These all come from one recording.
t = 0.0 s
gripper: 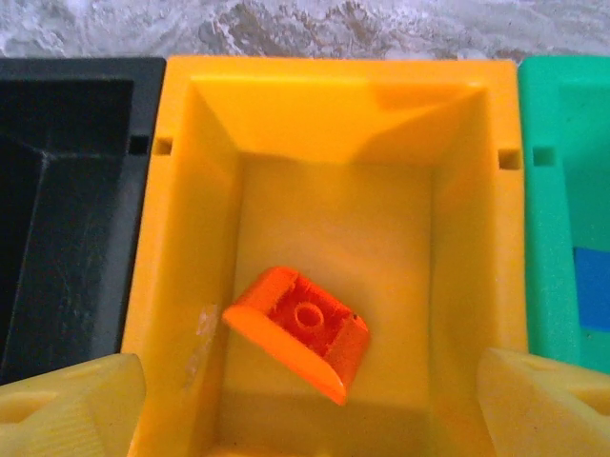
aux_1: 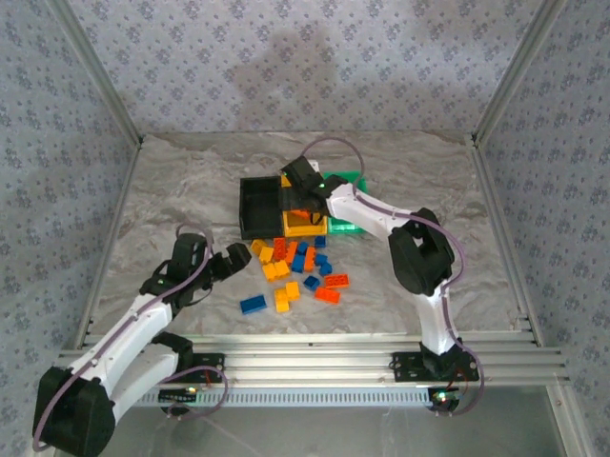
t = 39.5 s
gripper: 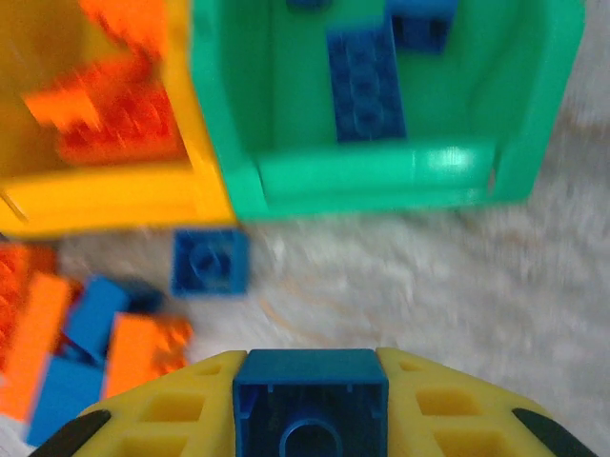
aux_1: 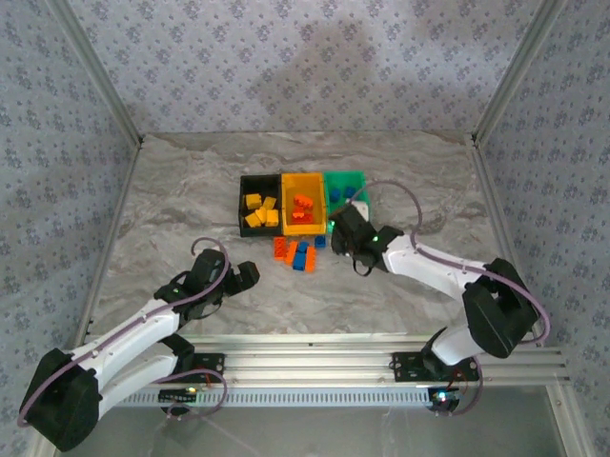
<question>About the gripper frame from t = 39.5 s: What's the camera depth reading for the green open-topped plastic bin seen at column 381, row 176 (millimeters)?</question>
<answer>146 mm</answer>
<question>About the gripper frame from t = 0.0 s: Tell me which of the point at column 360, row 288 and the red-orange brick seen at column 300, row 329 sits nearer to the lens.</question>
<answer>The red-orange brick seen at column 300, row 329</answer>
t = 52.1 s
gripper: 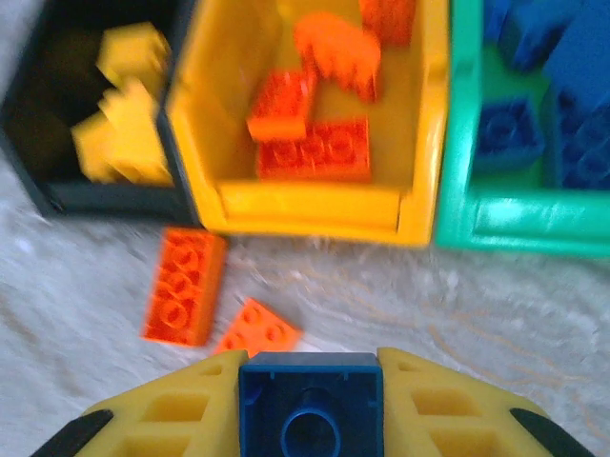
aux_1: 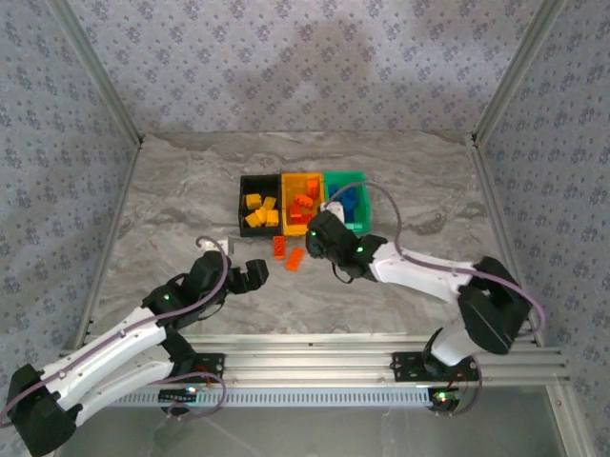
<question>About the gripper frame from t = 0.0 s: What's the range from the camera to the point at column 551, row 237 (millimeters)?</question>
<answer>108 mm</answer>
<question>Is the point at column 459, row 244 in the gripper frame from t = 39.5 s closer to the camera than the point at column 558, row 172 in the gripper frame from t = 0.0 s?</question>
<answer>Nope</answer>
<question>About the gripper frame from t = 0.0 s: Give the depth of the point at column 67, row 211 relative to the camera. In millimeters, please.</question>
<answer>208 mm</answer>
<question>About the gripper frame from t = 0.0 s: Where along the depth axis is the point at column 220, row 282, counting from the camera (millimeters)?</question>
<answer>169 mm</answer>
